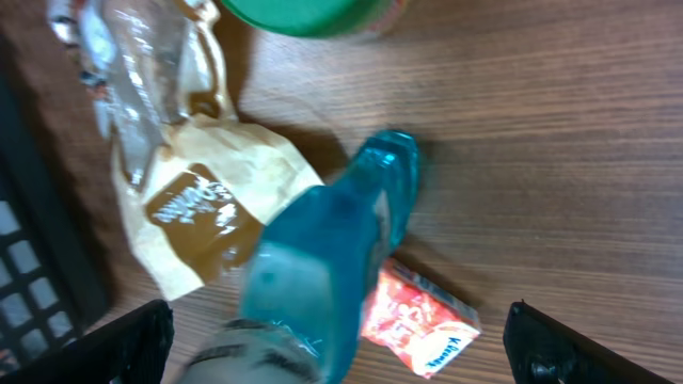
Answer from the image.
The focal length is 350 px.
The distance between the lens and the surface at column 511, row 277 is 21.0 cm.
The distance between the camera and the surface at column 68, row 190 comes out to 31.9 cm.
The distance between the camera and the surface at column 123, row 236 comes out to 31.6 cm.
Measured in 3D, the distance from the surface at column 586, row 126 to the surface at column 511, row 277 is 9.5 cm.
